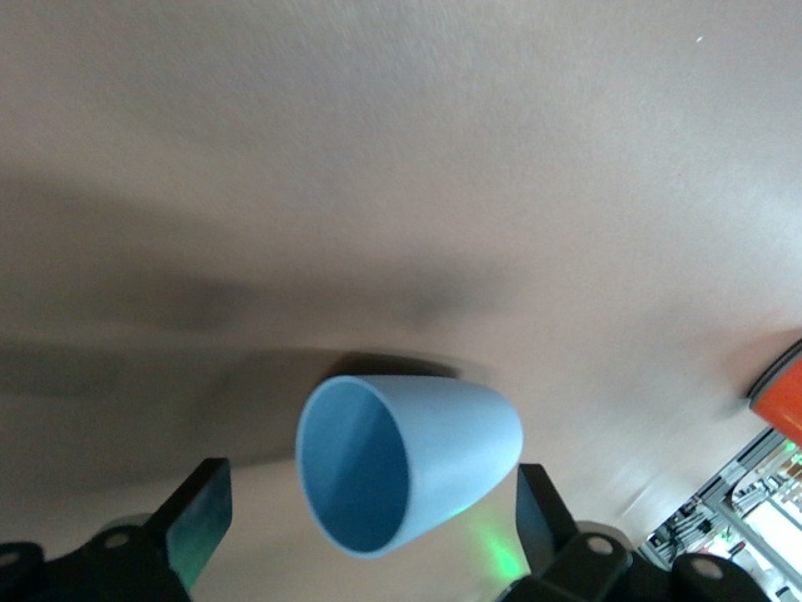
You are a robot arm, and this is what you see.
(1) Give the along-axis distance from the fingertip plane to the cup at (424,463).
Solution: Around 2.5 cm
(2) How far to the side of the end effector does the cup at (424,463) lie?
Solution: 1.8 cm right
